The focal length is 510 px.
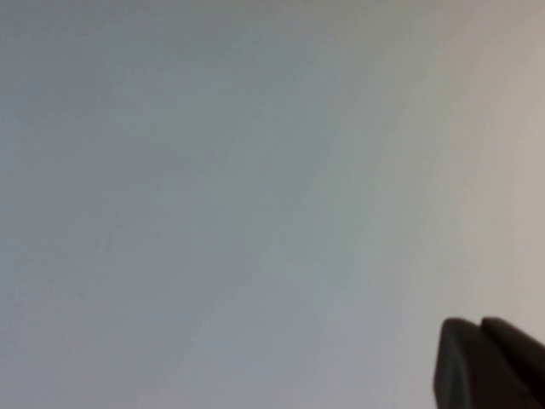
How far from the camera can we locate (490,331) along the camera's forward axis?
0.346 feet
